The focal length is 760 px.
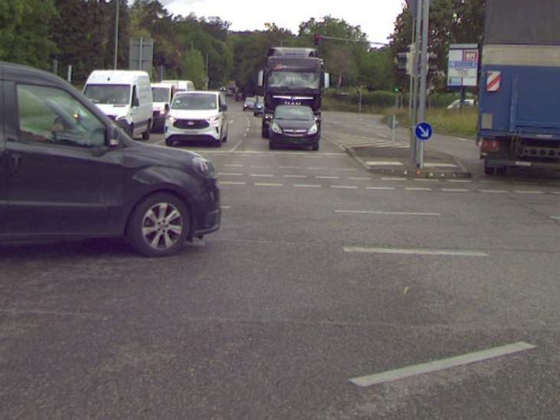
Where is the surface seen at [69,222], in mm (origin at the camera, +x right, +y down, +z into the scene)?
(-1931, 120, 6826)

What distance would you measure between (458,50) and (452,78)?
6.01ft

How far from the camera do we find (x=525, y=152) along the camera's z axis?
16.2 m

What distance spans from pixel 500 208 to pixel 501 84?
451 cm

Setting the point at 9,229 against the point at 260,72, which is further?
the point at 260,72

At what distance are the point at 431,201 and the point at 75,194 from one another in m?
7.08

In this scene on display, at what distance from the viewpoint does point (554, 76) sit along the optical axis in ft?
50.6

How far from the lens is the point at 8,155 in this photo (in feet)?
21.1

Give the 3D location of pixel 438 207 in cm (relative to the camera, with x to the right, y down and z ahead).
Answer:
(235, -6, 1181)

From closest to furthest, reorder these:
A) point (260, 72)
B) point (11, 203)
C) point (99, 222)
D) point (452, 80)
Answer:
1. point (11, 203)
2. point (99, 222)
3. point (260, 72)
4. point (452, 80)

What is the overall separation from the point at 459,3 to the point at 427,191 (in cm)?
4137

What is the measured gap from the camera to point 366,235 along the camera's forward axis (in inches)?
354

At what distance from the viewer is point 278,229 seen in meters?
9.19

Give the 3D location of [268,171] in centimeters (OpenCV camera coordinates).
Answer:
(-27, -81, 1658)

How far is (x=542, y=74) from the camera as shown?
15.5m

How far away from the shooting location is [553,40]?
50.4 ft

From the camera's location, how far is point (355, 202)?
12.0 m

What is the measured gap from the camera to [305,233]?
8981mm

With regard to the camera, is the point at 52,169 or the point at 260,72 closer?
the point at 52,169

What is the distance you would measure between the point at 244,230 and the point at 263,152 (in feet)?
46.4

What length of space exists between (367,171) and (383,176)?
1004mm

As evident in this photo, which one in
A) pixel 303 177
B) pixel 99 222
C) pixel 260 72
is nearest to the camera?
pixel 99 222

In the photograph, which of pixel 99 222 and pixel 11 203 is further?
pixel 99 222
